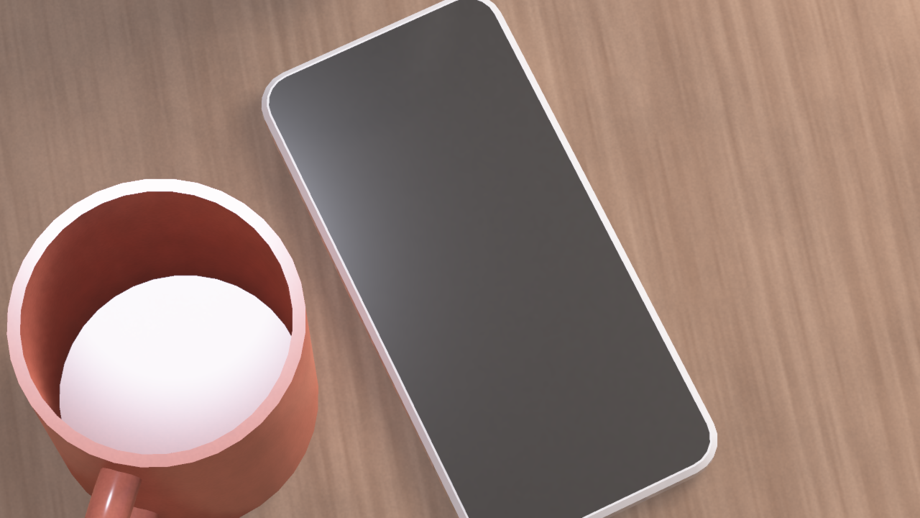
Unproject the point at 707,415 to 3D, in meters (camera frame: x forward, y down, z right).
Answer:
(0.721, 0.040, 0.063)

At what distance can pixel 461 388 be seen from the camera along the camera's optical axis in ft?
2.366

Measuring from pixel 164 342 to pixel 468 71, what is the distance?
0.106m

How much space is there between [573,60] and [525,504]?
0.122m

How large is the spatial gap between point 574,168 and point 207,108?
98mm

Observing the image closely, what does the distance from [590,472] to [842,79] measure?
12.8 centimetres

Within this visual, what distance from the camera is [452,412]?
71.9 centimetres

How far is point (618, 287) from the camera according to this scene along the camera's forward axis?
28.70 inches

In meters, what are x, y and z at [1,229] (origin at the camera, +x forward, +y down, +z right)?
(0.740, -0.008, -0.119)

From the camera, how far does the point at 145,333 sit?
72.9 centimetres

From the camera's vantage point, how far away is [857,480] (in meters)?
0.724

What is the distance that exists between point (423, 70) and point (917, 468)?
164mm

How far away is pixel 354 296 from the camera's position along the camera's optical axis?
0.729 meters

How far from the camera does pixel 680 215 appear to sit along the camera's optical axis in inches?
29.26

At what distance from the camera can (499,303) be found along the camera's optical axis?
2.387 feet

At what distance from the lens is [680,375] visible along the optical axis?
72.3cm

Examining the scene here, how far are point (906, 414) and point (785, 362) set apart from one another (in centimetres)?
3.3

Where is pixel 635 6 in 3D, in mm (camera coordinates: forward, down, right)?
(759, -67, 47)
